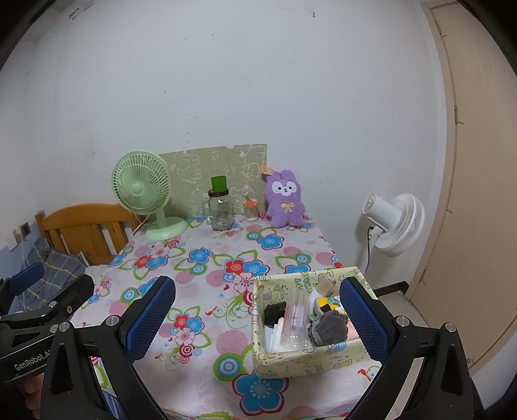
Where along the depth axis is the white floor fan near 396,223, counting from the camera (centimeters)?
66.6 centimeters.
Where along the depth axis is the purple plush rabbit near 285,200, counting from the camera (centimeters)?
68.7 centimeters.
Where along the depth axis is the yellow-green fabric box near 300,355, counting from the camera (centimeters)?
19.1 centimeters.
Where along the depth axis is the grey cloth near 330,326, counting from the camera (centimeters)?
22.9 centimeters.
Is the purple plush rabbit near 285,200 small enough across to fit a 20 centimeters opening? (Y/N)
Y.
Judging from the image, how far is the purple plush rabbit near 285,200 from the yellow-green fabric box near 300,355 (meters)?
0.549 meters.
